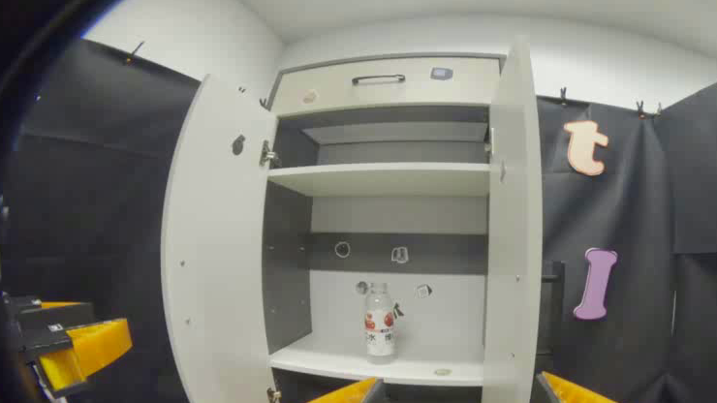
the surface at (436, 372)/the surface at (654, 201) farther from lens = The surface at (654, 201)
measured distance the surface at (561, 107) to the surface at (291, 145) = 1059 mm
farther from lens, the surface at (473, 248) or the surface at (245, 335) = The surface at (473, 248)
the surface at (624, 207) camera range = 827 mm
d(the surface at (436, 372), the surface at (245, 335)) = 392 mm
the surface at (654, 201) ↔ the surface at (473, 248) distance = 819 mm
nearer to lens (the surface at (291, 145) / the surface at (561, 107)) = The surface at (291, 145)
